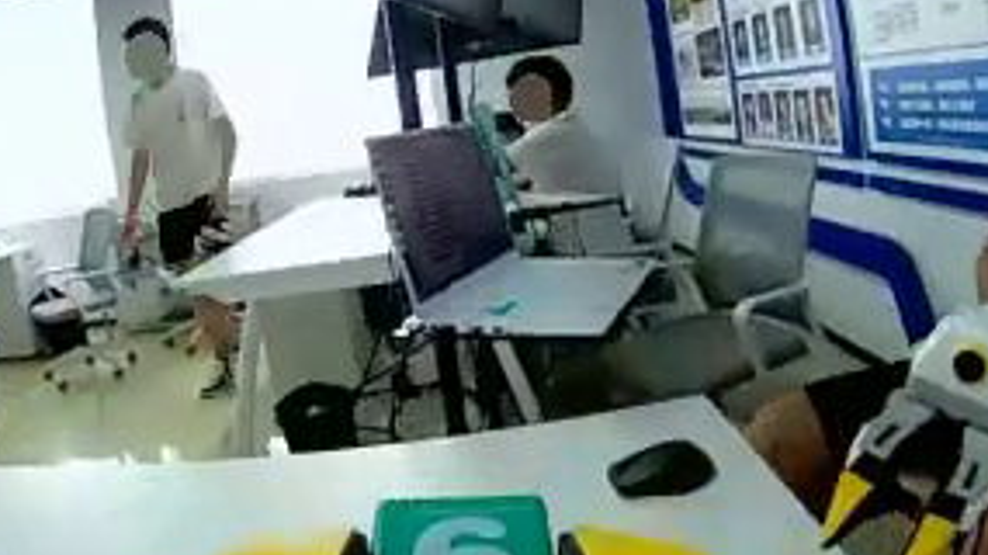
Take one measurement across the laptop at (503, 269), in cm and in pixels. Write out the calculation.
True span ~ 33.9 cm
Edge pixels: (372, 171), (591, 335)
Span in pixels = sqrt((591 - 372)**2 + (335 - 171)**2) = 274 px
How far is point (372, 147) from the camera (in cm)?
90.9
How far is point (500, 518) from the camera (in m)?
0.115
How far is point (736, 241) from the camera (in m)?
2.014
